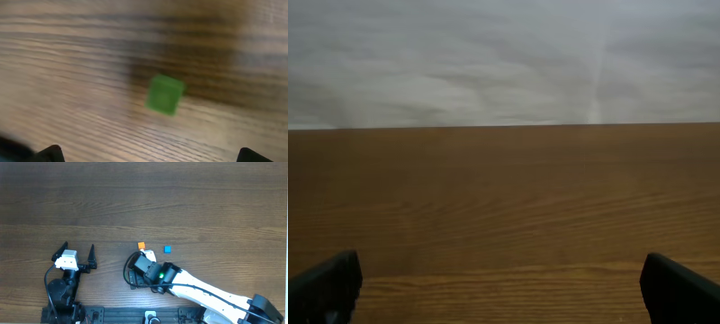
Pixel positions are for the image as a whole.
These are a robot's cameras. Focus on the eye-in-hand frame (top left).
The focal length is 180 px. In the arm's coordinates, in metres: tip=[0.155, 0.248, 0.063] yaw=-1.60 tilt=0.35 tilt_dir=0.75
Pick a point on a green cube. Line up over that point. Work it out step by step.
Green cube: pixel (165, 95)
Where the gripper would land: (171, 113)
Gap right in the image ~ -0.002 m
Gap up in the image ~ 0.024 m
Image right, in the arm's axes = (cos(yaw), sin(yaw)) = (cos(-1.60), sin(-1.60)) = (-0.029, -1.000)
Image up, in the arm's axes = (-sin(yaw), cos(yaw)) = (1.000, -0.029)
Move = gap right * image right + gap up * image up = -0.002 * (-0.029, -1.000) + 0.024 * (1.000, -0.029) = (0.024, 0.001) m
Target = tip + move = (0.155, 0.248) + (0.024, 0.001) = (0.179, 0.249) m
Distance to move = sqrt(0.024**2 + 0.001**2) = 0.024 m
Lined up to begin with (within 0.02 m)? 0.024 >= 0.02, so no
